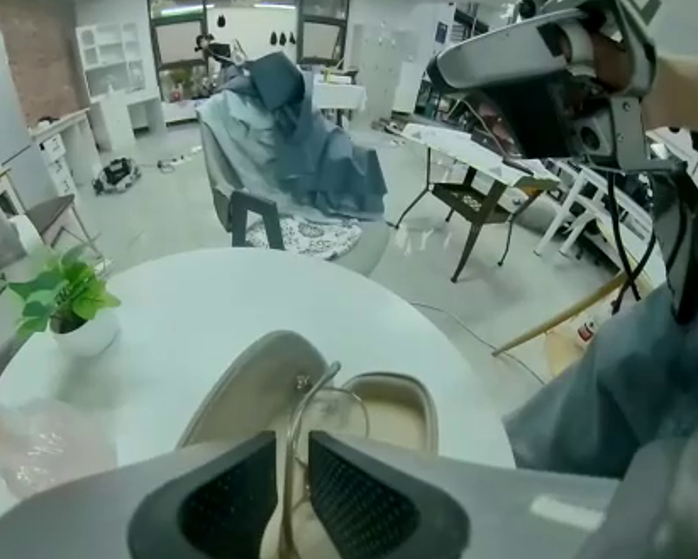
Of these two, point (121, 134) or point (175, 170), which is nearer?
point (175, 170)

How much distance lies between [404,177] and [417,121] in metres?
3.084

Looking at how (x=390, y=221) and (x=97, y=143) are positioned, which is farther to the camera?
(x=97, y=143)

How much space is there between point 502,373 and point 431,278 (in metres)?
0.599

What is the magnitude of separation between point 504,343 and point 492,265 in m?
0.629

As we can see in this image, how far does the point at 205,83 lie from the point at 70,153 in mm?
2540

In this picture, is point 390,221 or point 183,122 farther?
point 183,122

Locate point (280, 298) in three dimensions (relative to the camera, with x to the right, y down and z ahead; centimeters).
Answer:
(-6.8, 1.9, 24.9)

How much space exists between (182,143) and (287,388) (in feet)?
11.934

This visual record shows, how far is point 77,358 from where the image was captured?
0.472 ft

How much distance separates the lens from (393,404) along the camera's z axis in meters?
0.158

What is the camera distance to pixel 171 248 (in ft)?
4.042

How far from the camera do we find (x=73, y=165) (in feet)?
5.019

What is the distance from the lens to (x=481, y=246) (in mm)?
1802

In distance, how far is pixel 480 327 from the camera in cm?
124.2

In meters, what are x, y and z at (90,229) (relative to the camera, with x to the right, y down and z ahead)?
(-1.754, -0.411, 1.219)

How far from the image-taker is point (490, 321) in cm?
128.7

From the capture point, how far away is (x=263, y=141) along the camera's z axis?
25.83 inches

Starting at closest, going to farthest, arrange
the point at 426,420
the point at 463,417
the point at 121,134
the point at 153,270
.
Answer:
the point at 426,420 → the point at 463,417 → the point at 153,270 → the point at 121,134

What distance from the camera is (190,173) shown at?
77.26 inches

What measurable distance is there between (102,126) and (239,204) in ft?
12.894

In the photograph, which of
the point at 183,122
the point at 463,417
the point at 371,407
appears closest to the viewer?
the point at 371,407

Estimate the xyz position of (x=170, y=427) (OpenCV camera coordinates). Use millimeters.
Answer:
(-126, 108, 138)
